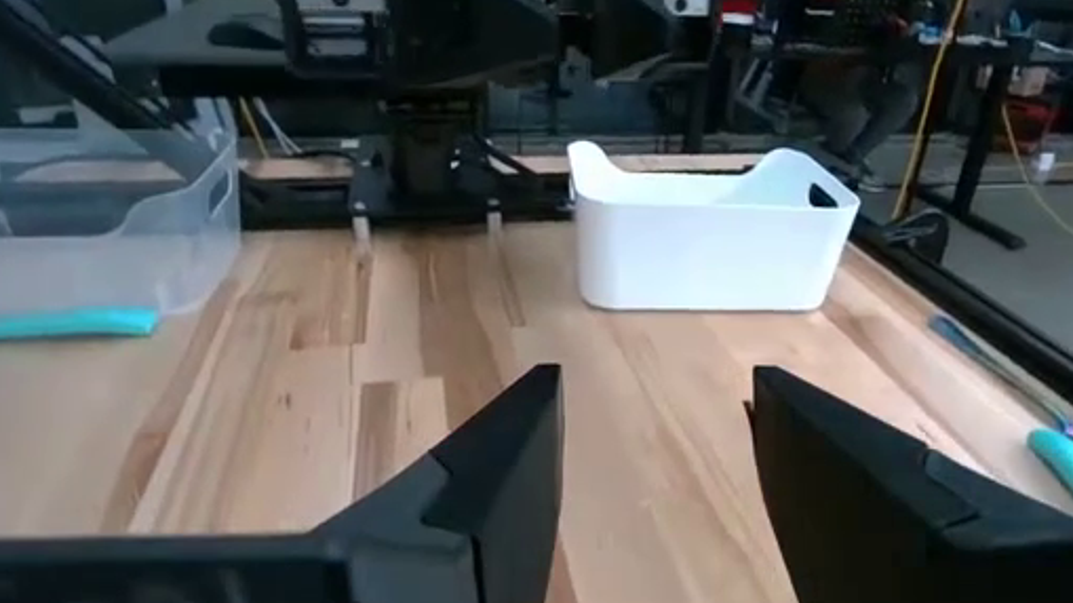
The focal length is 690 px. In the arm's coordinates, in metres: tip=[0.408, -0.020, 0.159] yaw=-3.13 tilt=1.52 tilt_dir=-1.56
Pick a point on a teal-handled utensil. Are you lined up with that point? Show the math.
Teal-handled utensil: pixel (93, 321)
Spot straight below the gripper: below the picture
Error right in the picture ~ -0.296 m
Error up in the picture ~ 0.253 m
Picture right, in the arm's axes = (cos(yaw), sin(yaw)) = (cos(-3.13), sin(-3.13)) = (-1.000, -0.012)
Picture up, in the arm's axes = (-sin(yaw), cos(yaw)) = (0.012, -1.000)
Move = error right * picture right + error up * picture up = -0.296 * (-1.000, -0.012) + 0.253 * (0.012, -1.000) = (0.299, -0.249) m
Target = tip + move = (0.408, -0.020) + (0.299, -0.249) = (0.707, -0.269) m
Length of the move = sqrt(0.299**2 + (-0.249)**2) = 0.389 m
Lined up (within 0.02 m)? 0.389 >= 0.02, so no
